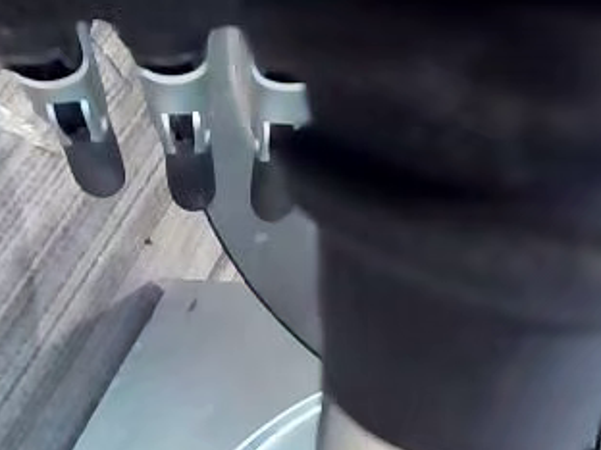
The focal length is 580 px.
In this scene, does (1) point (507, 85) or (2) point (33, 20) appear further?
(2) point (33, 20)

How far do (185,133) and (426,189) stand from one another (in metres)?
0.09

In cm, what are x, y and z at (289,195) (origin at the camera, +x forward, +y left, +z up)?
(7.2, 0.1, 0.4)

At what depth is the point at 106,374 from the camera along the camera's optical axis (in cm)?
56.1

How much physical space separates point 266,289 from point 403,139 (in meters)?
0.30

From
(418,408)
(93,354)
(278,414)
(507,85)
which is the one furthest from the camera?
(93,354)

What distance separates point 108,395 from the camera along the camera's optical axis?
0.56m

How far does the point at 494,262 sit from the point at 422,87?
1.8 centimetres

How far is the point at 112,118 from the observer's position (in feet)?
1.89

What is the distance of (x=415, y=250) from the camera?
0.06 m

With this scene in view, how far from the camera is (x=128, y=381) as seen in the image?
55.5 centimetres

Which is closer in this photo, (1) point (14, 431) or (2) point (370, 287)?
(2) point (370, 287)

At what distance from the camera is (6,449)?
482 millimetres

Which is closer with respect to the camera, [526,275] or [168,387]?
[526,275]

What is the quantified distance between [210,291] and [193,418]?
0.457ft

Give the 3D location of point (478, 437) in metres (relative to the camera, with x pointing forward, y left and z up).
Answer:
(0.077, -0.024, -0.029)

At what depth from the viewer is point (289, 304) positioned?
0.35m

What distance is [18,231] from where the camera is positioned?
19.78 inches

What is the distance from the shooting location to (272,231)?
345 mm

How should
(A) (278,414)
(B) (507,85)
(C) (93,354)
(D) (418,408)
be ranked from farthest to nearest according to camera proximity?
(C) (93,354) → (A) (278,414) → (D) (418,408) → (B) (507,85)

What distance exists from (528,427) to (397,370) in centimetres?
1.8

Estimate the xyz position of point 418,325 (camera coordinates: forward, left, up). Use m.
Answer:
(0.069, -0.014, -0.012)

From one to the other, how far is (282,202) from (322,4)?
0.15m
